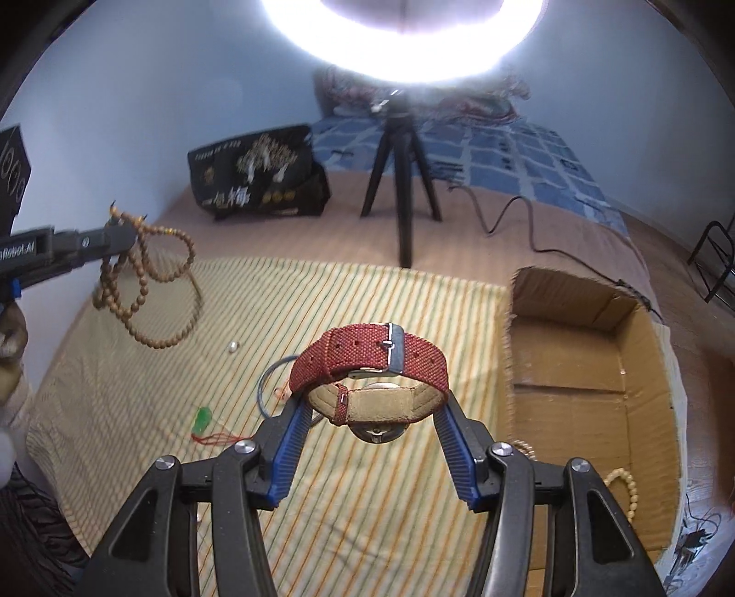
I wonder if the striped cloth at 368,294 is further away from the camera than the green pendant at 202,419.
yes
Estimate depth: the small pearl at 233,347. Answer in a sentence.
Measured from the camera, the small pearl at 233,347 is 26.7 centimetres away.
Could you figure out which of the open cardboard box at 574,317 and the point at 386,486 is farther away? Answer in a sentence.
Between the open cardboard box at 574,317 and the point at 386,486, the greater distance from the camera belongs to the open cardboard box at 574,317.
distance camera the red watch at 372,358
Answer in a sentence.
In camera coordinates, the red watch at 372,358 has a depth of 8.7 centimetres.
